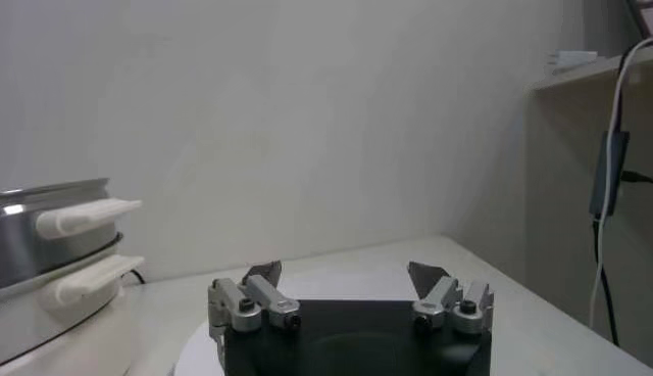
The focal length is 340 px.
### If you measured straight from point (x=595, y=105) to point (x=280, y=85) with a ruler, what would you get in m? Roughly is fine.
approximately 0.64 m

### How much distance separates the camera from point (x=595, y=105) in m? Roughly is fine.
approximately 0.68 m

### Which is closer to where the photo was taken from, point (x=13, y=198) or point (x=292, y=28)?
point (x=13, y=198)

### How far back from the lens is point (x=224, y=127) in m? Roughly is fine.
approximately 0.66 m

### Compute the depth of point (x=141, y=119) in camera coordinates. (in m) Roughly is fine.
approximately 0.65 m

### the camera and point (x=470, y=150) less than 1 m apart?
yes

